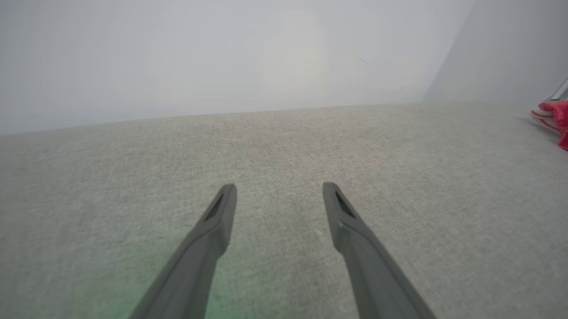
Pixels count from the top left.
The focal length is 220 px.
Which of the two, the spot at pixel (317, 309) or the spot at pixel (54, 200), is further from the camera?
the spot at pixel (54, 200)
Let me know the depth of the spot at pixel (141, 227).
about 12.2 cm
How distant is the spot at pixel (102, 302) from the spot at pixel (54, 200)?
about 8.7 cm
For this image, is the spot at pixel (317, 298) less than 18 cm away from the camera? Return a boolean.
true
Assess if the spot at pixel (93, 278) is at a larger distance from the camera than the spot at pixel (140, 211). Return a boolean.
false
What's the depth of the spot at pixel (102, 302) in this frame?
about 9.3 cm
